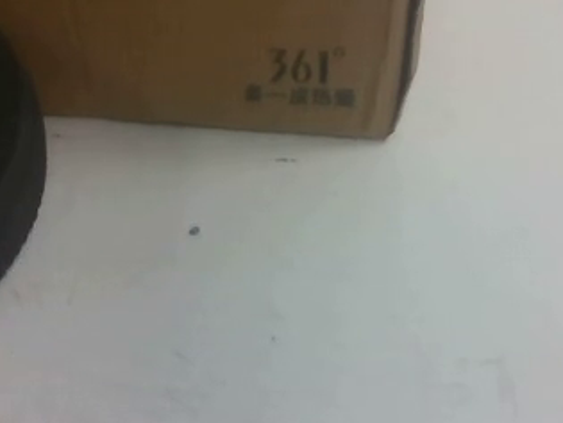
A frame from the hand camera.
<question>how far between the spot at (83, 234) and the desk @ (354, 379)
Report lengths in meters. Digits only.</question>
<answer>0.102</answer>
<question>Depth reading at the desk @ (354, 379)? Report lengths in meters. Digits only.</question>
<answer>0.291</answer>
<question>Estimate the camera's range to the spot at (433, 168). Report lengths in meters. Digits only.</question>
<answer>0.367</answer>
<question>Which is closer to the camera if you compare the spot at (560, 68) and the spot at (390, 389)?</question>
<answer>spot at (390, 389)</answer>
<question>Between the spot at (476, 288) and the spot at (560, 68), what's the distance? Report lengths in meters. Digits only.</question>
<answer>0.134</answer>
<question>The spot at (83, 234) — depth? Report lengths in meters. Digits only.</question>
<answer>0.337</answer>
<question>Give me the depth of the spot at (140, 398). Report lengths in meters. Digits only.</question>
<answer>0.285</answer>
